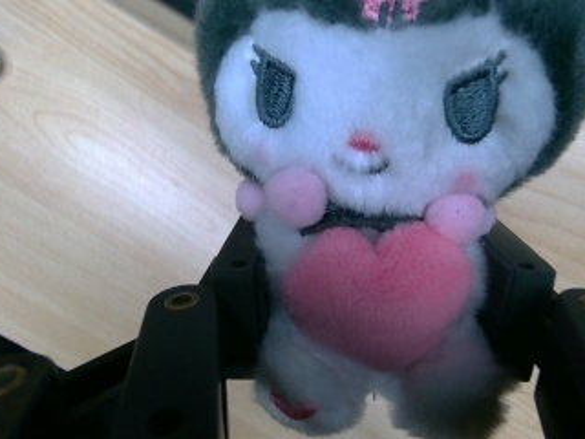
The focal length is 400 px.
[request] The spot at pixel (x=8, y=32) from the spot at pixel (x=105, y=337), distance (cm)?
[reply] Approx. 18.8 centimetres
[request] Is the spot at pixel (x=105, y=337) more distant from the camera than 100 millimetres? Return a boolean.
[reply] True
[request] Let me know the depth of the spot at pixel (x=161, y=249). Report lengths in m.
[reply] Approx. 0.250 metres
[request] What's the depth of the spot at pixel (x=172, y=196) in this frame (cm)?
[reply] Approx. 24.4 centimetres
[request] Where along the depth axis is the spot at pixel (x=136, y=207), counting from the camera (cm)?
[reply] Approx. 24.8 centimetres
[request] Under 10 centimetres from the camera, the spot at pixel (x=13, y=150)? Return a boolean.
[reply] False
